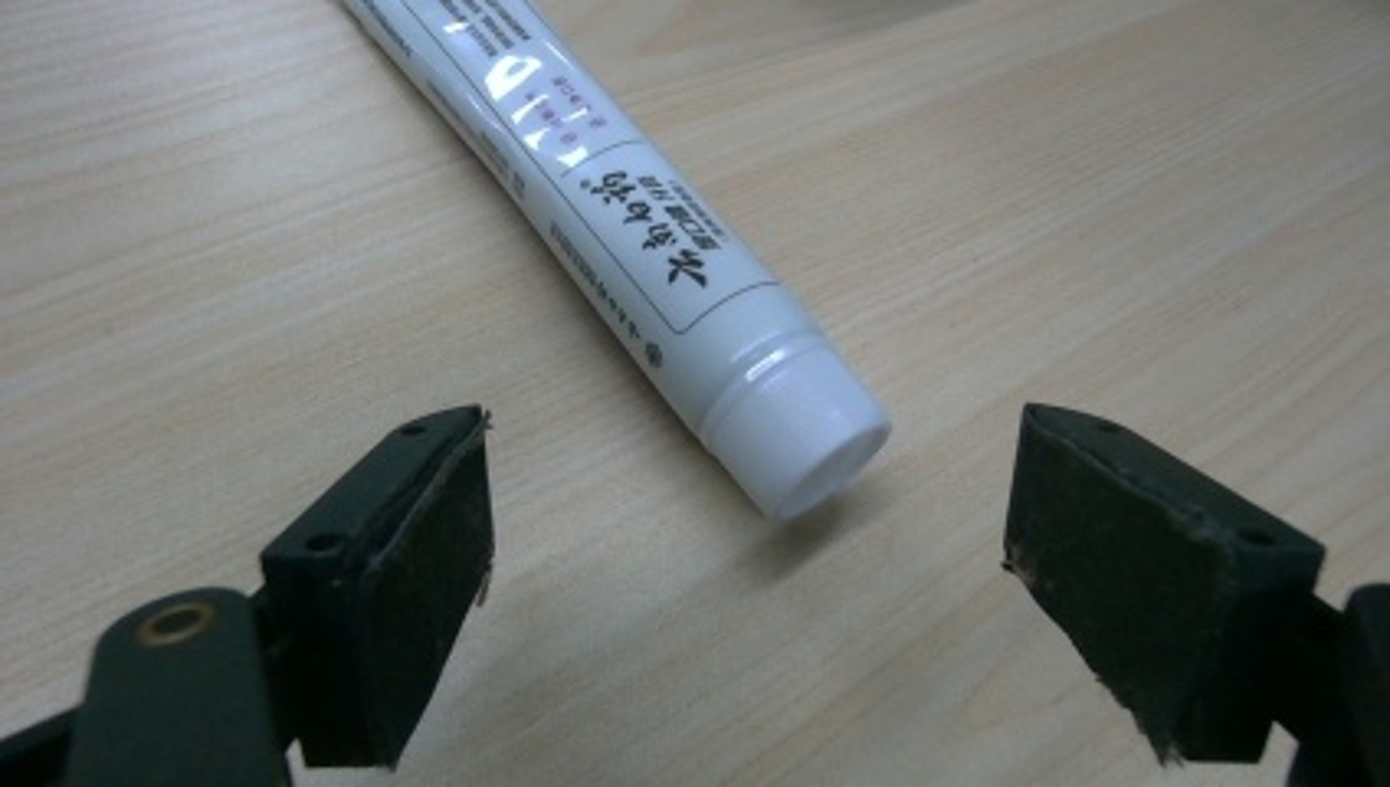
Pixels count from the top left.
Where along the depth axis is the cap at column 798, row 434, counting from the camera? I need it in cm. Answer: 11.5 centimetres
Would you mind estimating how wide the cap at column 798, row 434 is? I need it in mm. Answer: 25 millimetres
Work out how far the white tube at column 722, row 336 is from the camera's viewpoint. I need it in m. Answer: 0.121 metres
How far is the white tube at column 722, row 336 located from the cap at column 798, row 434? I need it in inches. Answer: 0.8 inches
